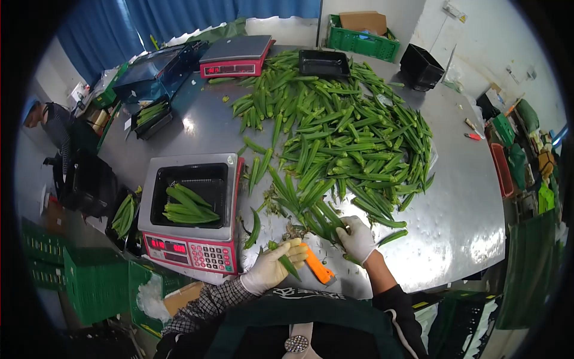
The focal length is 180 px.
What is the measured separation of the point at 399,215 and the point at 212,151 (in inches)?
25.49

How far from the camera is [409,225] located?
493mm

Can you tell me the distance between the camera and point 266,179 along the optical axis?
21.05 inches

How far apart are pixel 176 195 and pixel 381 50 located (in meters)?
1.743

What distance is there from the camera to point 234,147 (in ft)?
1.860

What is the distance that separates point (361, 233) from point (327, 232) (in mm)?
115

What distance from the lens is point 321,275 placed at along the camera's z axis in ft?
1.390

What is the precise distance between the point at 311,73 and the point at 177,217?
674mm

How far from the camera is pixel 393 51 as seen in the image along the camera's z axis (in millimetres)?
1128

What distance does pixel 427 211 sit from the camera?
0.507m

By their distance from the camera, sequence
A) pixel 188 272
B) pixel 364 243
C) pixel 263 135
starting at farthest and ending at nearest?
pixel 263 135 → pixel 188 272 → pixel 364 243

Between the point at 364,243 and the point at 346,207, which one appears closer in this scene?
the point at 364,243

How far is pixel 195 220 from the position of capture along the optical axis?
1.139 ft

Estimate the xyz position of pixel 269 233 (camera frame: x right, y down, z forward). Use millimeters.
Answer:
(-66, 142, 479)

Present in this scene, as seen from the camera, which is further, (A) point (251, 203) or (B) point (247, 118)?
(B) point (247, 118)

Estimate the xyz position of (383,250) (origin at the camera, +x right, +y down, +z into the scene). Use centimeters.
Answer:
(26.9, 20.7, 47.2)

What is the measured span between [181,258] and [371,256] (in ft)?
1.568

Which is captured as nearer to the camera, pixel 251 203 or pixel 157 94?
pixel 251 203

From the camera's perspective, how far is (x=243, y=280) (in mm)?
317

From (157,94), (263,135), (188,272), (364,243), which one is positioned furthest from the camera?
(157,94)

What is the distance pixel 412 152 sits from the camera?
21.61 inches

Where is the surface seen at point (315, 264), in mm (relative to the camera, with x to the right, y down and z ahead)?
(55, 215, 434)

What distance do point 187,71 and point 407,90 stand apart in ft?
3.720
